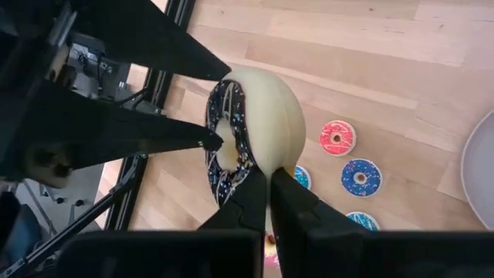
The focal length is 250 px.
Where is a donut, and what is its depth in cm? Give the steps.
Location: (338, 135)
Endpoints: (319, 138), (356, 138)
Span in the image = 356 - 319 = 37 px
True span ~ 4.8 cm
Distance = focal length * true span / span in the image = 250 * 4.8 / 37 = 32.4 cm
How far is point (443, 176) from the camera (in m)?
0.28
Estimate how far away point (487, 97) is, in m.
0.27
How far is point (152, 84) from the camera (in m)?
0.61
